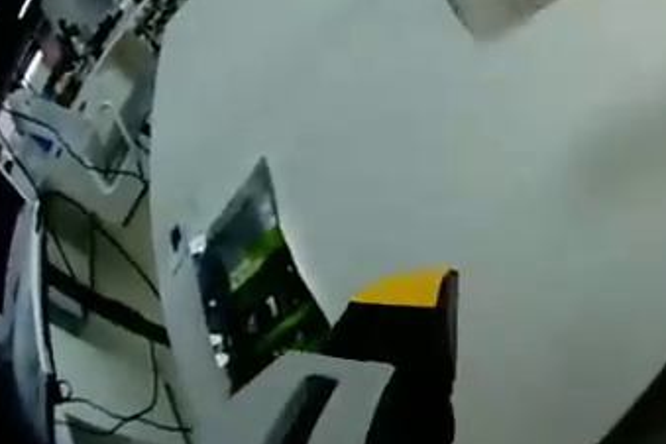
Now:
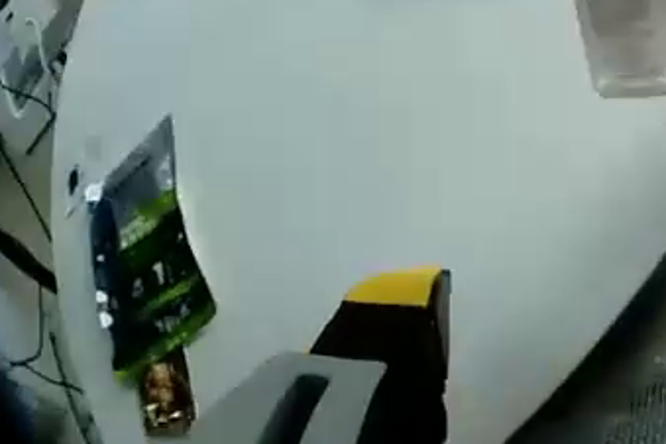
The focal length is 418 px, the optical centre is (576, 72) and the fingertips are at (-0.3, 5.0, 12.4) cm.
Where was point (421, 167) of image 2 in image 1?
[516, 165]
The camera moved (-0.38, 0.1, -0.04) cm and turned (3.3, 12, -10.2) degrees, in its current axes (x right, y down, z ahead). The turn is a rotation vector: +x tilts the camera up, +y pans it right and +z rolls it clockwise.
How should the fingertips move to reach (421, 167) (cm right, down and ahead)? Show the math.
In image 1: (516, 165)
Lens distortion: too large to triangulate
Estimated depth ~ 18.6 cm
Right of the camera ~ -7.4 cm
Down from the camera ~ 4.5 cm
Offset = (right, down, depth) - fingertips = (-7.4, 4.5, 18.6) - (-0.3, 5.0, 12.4) = (-7.1, -0.5, 6.2) cm
Between the fingers? no
